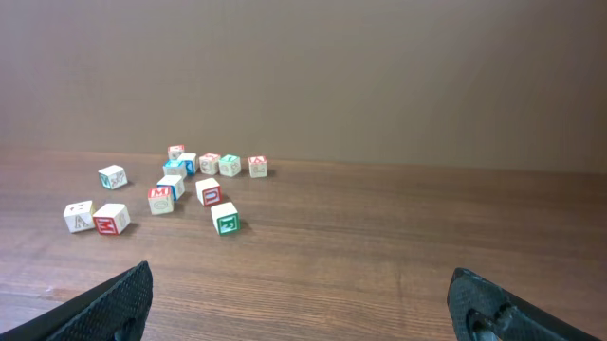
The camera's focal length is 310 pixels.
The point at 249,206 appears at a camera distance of 48.3 cm.
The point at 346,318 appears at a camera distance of 29.7 cm.
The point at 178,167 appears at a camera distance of 54.5 cm.
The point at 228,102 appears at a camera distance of 60.8 cm.
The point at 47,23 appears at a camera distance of 57.7 cm.
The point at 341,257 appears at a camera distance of 37.6 cm.
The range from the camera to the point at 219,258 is 37.5 cm.
